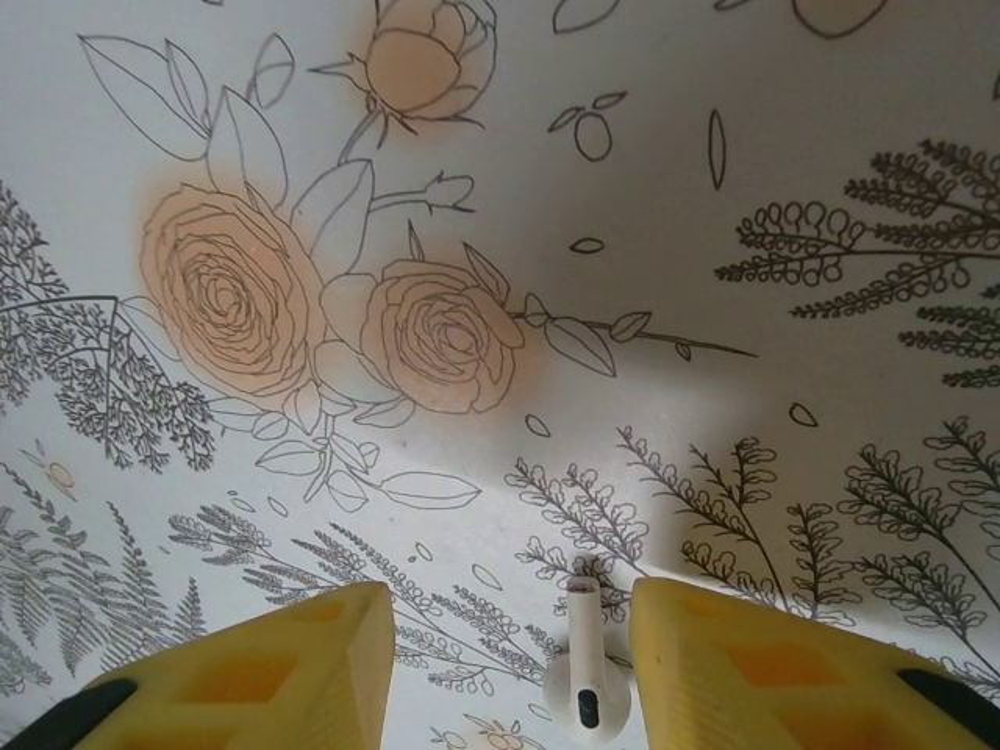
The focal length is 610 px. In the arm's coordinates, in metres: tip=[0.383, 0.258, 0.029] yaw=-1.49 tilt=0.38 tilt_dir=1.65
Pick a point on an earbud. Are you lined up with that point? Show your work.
Earbud: at (585, 688)
Where the gripper would land: (543, 543)
Gap right in the image ~ 0.012 m
Gap up in the image ~ -0.018 m
Image right, in the arm's axes = (cos(yaw), sin(yaw)) = (cos(-1.49), sin(-1.49)) = (0.081, -0.997)
Image up, in the arm's axes = (-sin(yaw), cos(yaw)) = (0.997, 0.081)
Move = gap right * image right + gap up * image up = 0.012 * (0.081, -0.997) + (-0.018) * (0.997, 0.081) = (-0.017, -0.013) m
Target = tip + move = (0.383, 0.258) + (-0.017, -0.013) = (0.366, 0.245) m
Length of the move = sqrt((-0.017)**2 + (-0.013)**2) = 0.021 m
Lined up (within 0.02 m)? 0.021 >= 0.02, so no
